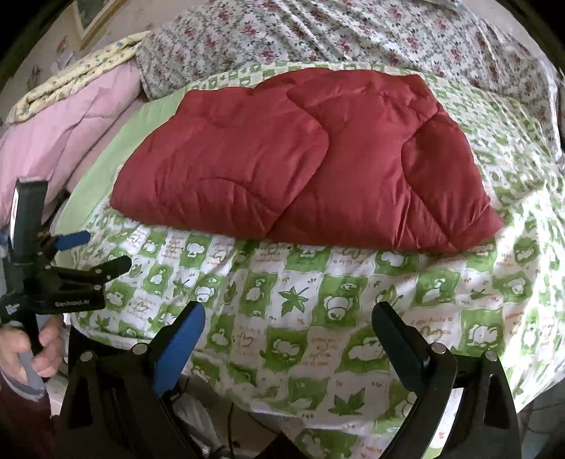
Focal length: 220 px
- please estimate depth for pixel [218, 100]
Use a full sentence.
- From where the picture was taken, pixel [218, 100] is about 28.1 cm away.
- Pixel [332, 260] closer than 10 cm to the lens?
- no
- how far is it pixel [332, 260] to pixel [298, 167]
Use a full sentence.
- The straight-line distance between pixel [332, 260] and pixel [298, 167] is 8.4 cm.
